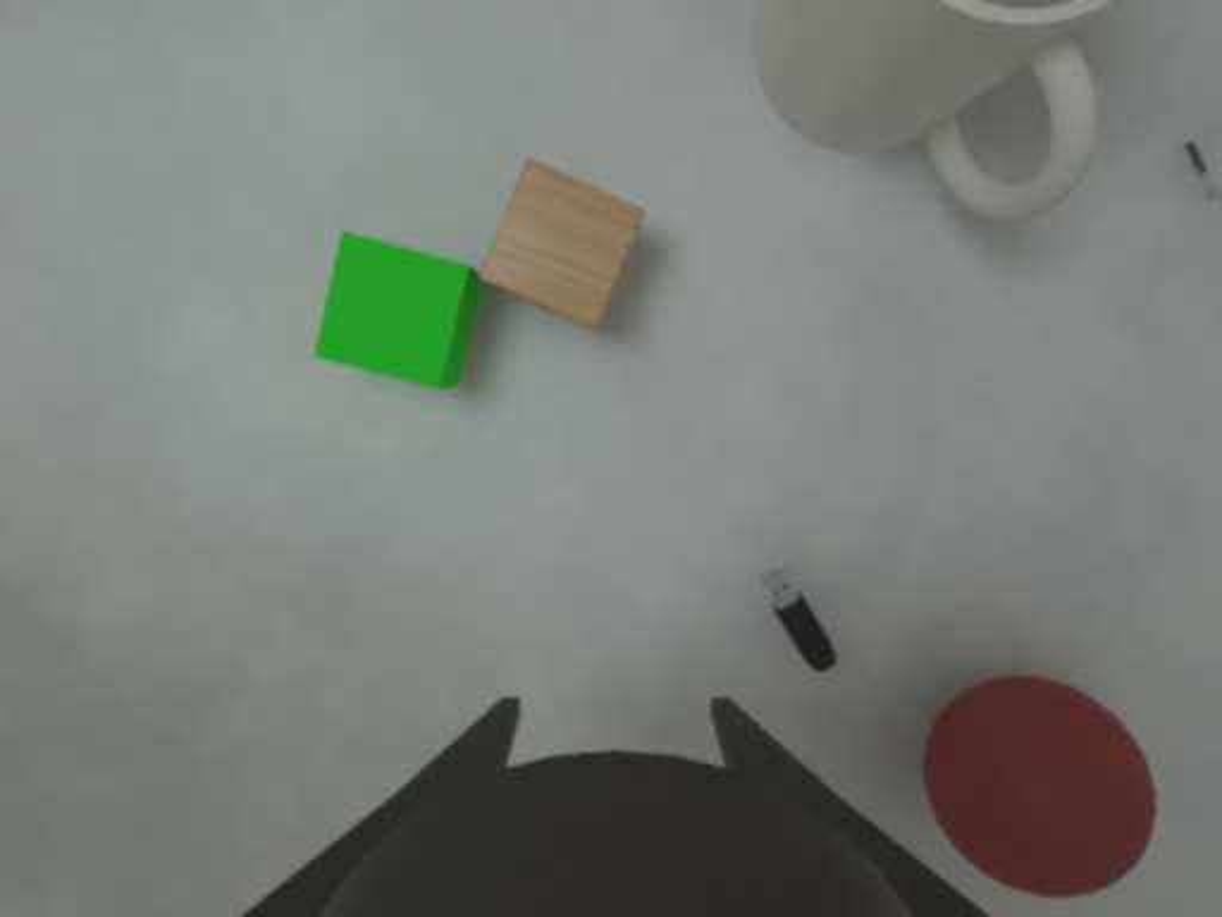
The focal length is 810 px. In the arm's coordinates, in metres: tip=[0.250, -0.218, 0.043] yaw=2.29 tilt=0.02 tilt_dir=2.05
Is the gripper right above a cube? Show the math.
Cube: at (562, 244)
Where the gripper would land: (607, 570)
Offset right in the picture ≈ -0.015 m
Offset up in the picture ≈ 0.107 m
Picture right, in the arm's axes = (cos(yaw), sin(yaw)) = (cos(2.29), sin(2.29)) = (-0.659, 0.752)
Picture up, in the arm's axes = (-sin(yaw), cos(yaw)) = (-0.752, -0.659)
Move = offset right · picture right + offset up · picture up = -0.015 · (-0.659, 0.752) + 0.107 · (-0.752, -0.659) = (-0.071, -0.082) m
Target = tip + move = (0.250, -0.218) + (-0.071, -0.082) = (0.179, -0.300) m
Distance to move = √((-0.071)² + (-0.082)²) = 0.108 m
Lined up (within 0.02 m)? 0.108 ≥ 0.02, so no
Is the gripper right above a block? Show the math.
Block: at (399, 311)
Where the gripper would land: (607, 570)
Offset right in the picture ≈ -0.063 m
Offset up in the picture ≈ 0.088 m
Picture right, in the arm's axes = (cos(yaw), sin(yaw)) = (cos(2.29), sin(2.29)) = (-0.659, 0.752)
Picture up, in the arm's axes = (-sin(yaw), cos(yaw)) = (-0.752, -0.659)
Move = offset right · picture right + offset up · picture up = -0.063 · (-0.659, 0.752) + 0.088 · (-0.752, -0.659) = (-0.025, -0.105) m
Target = tip + move = (0.250, -0.218) + (-0.025, -0.105) = (0.225, -0.323) m
Distance to move = √((-0.025)² + (-0.105)²) = 0.108 m
Lined up (within 0.02 m)? 0.108 ≥ 0.02, so no
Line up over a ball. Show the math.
Ball: at (1039, 786)
Where the gripper would land: (607, 570)
Offset right in the picture ≈ 0.124 m
Offset up in the picture ≈ -0.048 m
Picture right, in the arm's axes = (cos(yaw), sin(yaw)) = (cos(2.29), sin(2.29)) = (-0.659, 0.752)
Picture up, in the arm's axes = (-sin(yaw), cos(yaw)) = (-0.752, -0.659)
Move = offset right · picture right + offset up · picture up = 0.124 · (-0.659, 0.752) + (-0.048) · (-0.752, -0.659) = (-0.046, 0.125) m
Target = tip + move = (0.250, -0.218) + (-0.046, 0.125) = (0.204, -0.093) m
Distance to move = √((-0.046)² + 0.125²) = 0.133 m
Lined up already (within 0.02 m)? 0.133 ≥ 0.02, so no
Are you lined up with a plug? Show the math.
Plug: at (800, 622)
Where the gripper would land: (607, 570)
Offset right in the picture ≈ 0.065 m
Offset up in the picture ≈ -0.015 m
Picture right, in the arm's axes = (cos(yaw), sin(yaw)) = (cos(2.29), sin(2.29)) = (-0.659, 0.752)
Picture up, in the arm's axes = (-sin(yaw), cos(yaw)) = (-0.752, -0.659)
Move = offset right · picture right + offset up · picture up = 0.065 · (-0.659, 0.752) + (-0.015) · (-0.752, -0.659) = (-0.032, 0.059) m
Target = tip + move = (0.250, -0.218) + (-0.032, 0.059) = (0.218, -0.159) m
Distance to move = √((-0.032)² + 0.059²) = 0.067 m
Lined up (within 0.02 m)? 0.067 ≥ 0.02, so no
